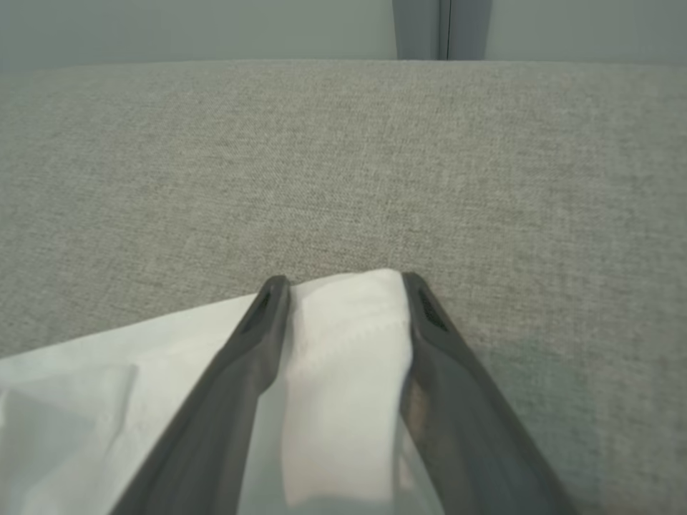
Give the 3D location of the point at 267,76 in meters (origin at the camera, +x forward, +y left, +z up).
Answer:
(0.148, 0.033, 0.078)

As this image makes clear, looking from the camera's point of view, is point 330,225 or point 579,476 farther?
point 330,225

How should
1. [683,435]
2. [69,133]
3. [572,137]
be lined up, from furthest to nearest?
[69,133] > [572,137] > [683,435]

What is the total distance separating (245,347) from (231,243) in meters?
0.042

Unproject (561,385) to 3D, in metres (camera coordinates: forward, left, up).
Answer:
(0.080, -0.049, -0.029)

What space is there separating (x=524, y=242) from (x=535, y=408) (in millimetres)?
41

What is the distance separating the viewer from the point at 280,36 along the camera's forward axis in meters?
0.415

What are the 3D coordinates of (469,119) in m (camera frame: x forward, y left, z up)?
(0.118, -0.042, 0.046)

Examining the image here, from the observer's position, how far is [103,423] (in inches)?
3.60

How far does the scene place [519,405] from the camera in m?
0.080

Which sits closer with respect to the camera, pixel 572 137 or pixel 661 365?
pixel 661 365

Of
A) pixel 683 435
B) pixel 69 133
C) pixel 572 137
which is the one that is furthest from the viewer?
pixel 69 133

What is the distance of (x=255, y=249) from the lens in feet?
0.346

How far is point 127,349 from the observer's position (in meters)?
0.099

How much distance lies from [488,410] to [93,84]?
8.56 inches

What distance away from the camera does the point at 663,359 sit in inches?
3.11

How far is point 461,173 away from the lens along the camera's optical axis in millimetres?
108

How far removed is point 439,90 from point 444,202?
0.164ft

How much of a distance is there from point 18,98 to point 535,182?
243mm

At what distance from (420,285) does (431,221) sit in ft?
0.070

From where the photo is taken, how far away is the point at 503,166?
107 millimetres

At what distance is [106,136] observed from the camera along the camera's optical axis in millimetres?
141

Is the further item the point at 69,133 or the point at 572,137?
the point at 69,133
